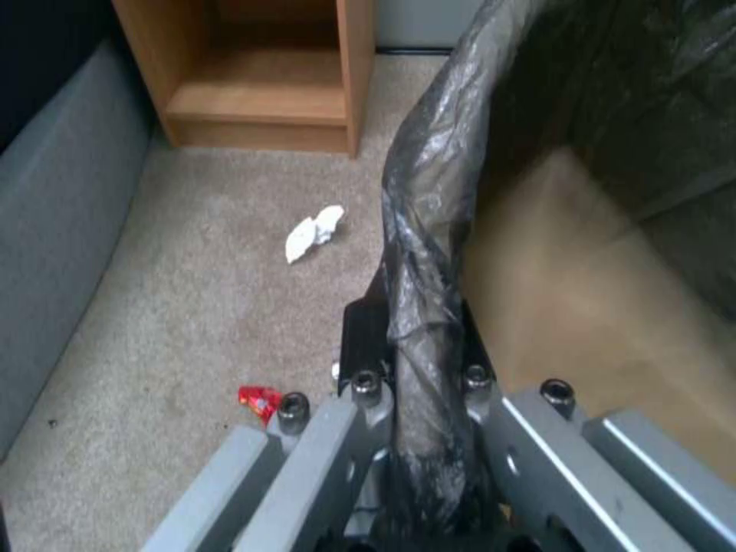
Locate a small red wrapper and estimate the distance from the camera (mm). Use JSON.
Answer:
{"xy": [259, 401], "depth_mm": 518}

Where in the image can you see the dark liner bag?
[429, 231]

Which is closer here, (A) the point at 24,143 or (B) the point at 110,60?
(A) the point at 24,143

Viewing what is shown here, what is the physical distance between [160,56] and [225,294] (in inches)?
16.50

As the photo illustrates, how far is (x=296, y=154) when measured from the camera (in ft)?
2.61

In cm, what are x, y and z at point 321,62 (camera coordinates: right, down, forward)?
(-10.3, -36.7, 84.4)

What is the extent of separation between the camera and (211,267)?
65.9 cm

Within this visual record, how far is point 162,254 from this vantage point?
0.68 meters

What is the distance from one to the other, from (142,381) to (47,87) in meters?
0.33

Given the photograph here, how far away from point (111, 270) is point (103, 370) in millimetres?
161

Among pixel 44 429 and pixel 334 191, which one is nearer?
pixel 44 429

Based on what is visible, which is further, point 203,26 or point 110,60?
point 203,26

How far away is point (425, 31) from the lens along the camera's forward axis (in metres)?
0.93

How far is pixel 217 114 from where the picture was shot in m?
0.76

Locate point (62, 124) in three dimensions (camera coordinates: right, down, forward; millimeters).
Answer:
(-412, -157, 500)

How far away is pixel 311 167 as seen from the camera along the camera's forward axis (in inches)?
30.48

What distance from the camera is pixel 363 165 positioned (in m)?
0.77

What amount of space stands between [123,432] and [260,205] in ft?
1.21

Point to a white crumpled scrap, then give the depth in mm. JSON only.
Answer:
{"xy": [314, 231], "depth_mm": 654}

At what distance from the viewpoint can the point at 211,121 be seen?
30.95 inches
